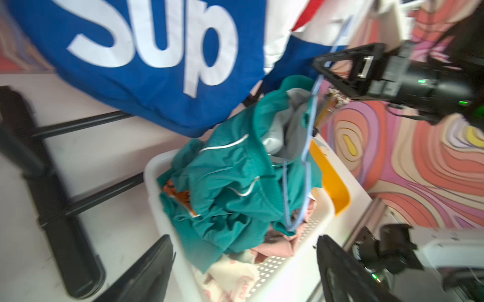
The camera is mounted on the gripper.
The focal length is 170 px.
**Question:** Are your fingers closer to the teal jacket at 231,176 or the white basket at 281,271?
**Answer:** the teal jacket

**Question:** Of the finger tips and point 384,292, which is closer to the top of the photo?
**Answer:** the finger tips

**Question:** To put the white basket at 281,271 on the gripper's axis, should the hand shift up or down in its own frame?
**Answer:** down

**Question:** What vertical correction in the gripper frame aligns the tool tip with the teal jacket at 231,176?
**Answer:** down 1.7 inches

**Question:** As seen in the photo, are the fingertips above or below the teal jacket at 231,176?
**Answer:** below

